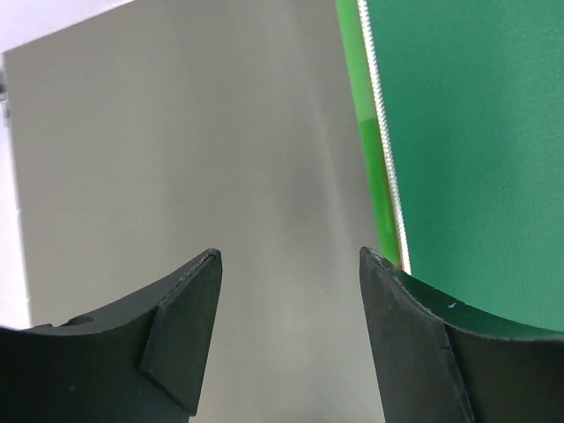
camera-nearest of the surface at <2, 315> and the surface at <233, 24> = the surface at <233, 24>
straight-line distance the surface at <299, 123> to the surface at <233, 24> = 100 mm
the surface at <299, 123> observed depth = 259 mm
